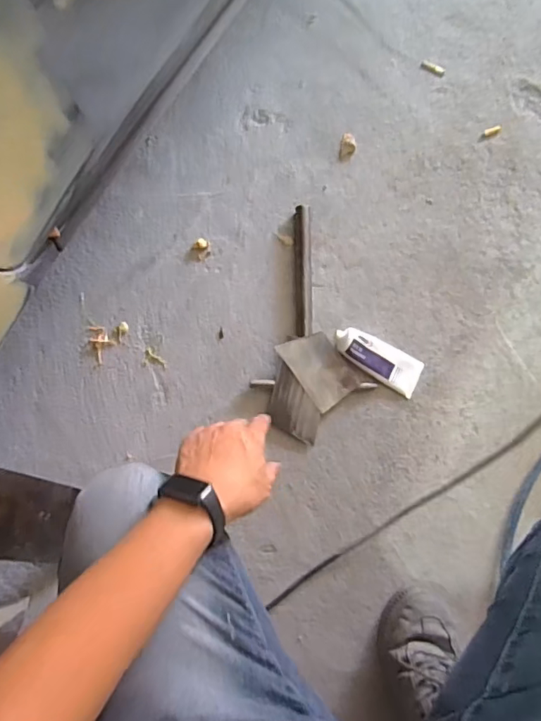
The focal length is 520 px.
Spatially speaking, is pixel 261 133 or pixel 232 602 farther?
pixel 261 133

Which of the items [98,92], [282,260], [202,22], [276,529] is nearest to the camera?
[98,92]

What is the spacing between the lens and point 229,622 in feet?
1.439

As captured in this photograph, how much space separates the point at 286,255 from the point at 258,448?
15.10 inches

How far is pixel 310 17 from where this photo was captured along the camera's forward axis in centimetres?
85.3

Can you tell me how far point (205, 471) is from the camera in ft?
1.481

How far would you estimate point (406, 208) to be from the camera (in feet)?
2.680

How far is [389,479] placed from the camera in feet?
2.418

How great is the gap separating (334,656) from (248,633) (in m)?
0.303

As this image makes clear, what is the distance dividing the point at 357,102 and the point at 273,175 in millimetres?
193

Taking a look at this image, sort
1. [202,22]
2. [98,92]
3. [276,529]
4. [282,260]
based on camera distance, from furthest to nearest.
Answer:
[282,260]
[276,529]
[202,22]
[98,92]

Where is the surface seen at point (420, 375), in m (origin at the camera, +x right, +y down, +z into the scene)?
(0.222, 0.022, 0.765)

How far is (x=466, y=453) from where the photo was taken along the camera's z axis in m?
0.756

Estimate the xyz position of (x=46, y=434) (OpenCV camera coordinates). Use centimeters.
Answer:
(-30.5, 10.1, 70.4)

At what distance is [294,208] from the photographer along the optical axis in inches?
31.45

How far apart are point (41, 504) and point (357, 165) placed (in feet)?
2.176

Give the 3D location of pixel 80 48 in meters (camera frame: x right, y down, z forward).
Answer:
(-0.135, -0.222, 0.368)

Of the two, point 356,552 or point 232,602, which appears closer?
point 232,602

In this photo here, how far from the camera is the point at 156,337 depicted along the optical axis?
74.2cm

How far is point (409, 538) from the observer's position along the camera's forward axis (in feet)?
2.380

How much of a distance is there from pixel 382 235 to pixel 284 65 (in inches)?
12.79

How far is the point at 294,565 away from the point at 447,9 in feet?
3.092

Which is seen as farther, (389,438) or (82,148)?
(389,438)
